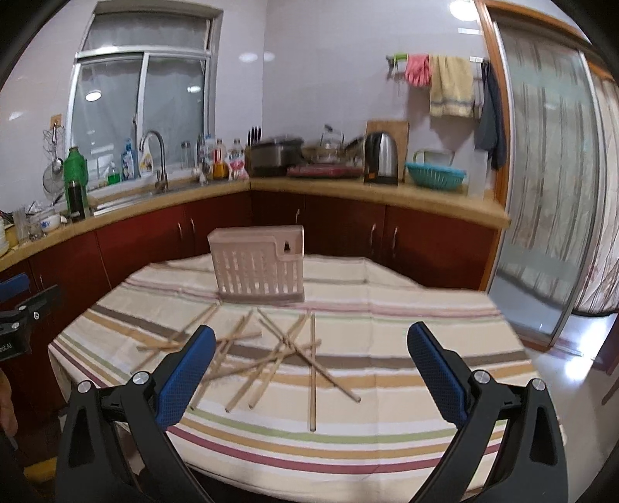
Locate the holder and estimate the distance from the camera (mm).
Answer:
(257, 265), 450 mm

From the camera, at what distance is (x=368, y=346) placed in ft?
1.220

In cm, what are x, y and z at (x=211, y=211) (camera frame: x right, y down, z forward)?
(-45.8, -23.2, 101.5)

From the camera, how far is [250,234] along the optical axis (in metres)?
0.482

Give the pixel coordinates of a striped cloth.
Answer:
(402, 328)

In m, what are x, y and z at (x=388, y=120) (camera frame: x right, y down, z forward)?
(0.439, -0.797, 1.120)

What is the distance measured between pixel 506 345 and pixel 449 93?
1096mm

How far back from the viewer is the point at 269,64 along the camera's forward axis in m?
1.452

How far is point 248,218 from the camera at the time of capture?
1.203m

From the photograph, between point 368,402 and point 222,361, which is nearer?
point 368,402

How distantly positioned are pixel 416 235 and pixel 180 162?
63.29 inches

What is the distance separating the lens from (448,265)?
678 millimetres

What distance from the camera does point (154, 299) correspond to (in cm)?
48.4

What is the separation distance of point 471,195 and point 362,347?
88.7 centimetres

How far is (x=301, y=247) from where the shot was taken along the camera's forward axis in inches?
18.99

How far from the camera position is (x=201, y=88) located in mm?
1357

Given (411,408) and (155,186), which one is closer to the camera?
(411,408)

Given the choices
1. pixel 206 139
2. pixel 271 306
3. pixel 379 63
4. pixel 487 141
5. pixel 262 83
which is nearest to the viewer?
pixel 271 306

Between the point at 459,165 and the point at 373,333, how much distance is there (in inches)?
41.88
